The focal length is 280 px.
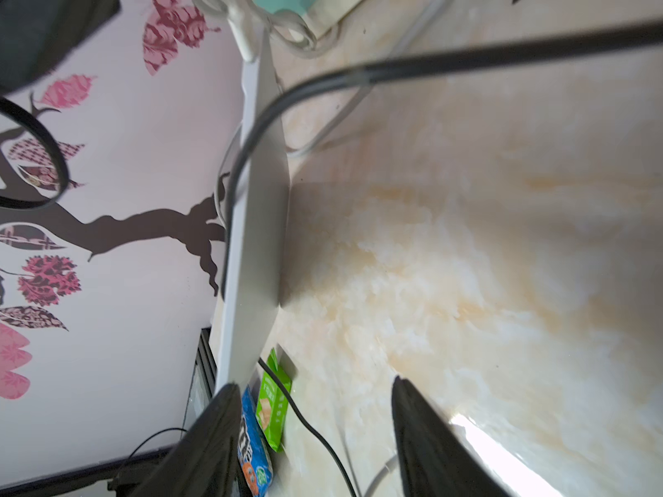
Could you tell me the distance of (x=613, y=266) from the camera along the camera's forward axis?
0.125 metres

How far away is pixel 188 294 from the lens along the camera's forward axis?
58.1 cm

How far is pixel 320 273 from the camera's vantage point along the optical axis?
28.1 centimetres

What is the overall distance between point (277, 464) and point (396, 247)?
0.264 metres

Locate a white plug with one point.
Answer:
(244, 39)

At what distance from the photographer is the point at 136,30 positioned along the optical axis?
16.29 inches

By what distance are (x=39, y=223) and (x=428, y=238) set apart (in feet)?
1.902

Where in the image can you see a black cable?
(485,51)

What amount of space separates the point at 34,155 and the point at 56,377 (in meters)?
0.371

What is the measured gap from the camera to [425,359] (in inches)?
7.26

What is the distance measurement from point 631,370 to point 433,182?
4.86 inches

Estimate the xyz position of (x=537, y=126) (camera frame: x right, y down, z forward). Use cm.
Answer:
(10.7, -5.9, 15.1)

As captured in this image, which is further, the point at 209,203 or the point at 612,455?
the point at 209,203

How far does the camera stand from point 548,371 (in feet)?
0.453

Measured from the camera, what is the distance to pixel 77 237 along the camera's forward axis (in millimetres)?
446

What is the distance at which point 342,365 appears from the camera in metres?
0.242

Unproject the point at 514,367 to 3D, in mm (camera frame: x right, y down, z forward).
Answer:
(91, 55, 148)

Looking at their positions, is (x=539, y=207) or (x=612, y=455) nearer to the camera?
(x=612, y=455)

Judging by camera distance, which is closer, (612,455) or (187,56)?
(612,455)
